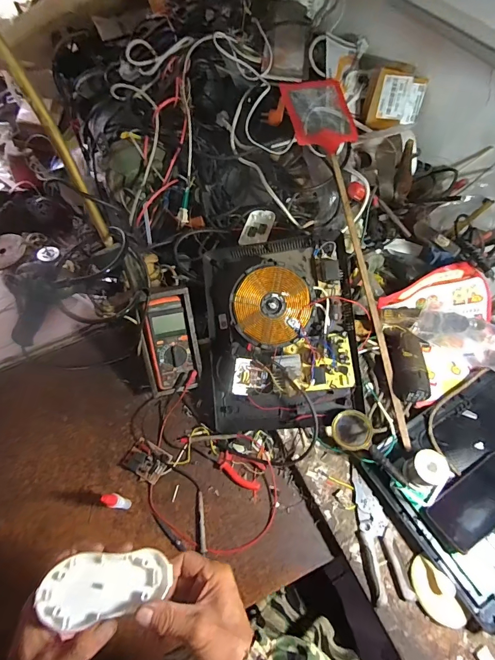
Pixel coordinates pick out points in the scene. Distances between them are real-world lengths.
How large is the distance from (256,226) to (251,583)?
0.680 m

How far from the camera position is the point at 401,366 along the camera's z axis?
0.643 metres

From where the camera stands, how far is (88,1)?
110.0cm

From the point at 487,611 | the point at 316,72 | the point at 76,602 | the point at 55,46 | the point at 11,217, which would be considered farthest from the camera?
the point at 11,217

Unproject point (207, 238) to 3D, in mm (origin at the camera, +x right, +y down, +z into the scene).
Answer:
(-92, -212, 848)

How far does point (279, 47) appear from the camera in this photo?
2.551 feet

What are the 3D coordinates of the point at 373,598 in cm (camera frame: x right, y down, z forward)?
(19.2, 40.8, 55.7)

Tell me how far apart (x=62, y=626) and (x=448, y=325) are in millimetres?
738

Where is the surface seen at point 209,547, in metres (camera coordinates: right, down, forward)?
(-0.066, 0.373, 0.627)

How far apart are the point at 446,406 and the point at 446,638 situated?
1.127 feet

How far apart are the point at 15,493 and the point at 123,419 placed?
22.0 cm

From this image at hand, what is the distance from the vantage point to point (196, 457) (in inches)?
27.46

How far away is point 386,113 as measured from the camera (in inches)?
29.76

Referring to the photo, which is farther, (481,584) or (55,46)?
(55,46)

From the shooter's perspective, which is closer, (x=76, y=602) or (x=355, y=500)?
(x=76, y=602)

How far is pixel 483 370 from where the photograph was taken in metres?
0.676

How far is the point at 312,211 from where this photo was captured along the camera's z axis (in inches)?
32.86

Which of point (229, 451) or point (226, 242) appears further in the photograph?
point (226, 242)

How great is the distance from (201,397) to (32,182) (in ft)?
5.720

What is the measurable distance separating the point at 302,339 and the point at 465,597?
0.466 m

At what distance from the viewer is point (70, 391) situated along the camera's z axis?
0.752 m

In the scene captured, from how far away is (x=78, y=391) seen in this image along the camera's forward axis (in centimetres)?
75.1

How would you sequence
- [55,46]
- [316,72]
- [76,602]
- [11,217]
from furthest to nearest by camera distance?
[11,217] → [55,46] → [316,72] → [76,602]
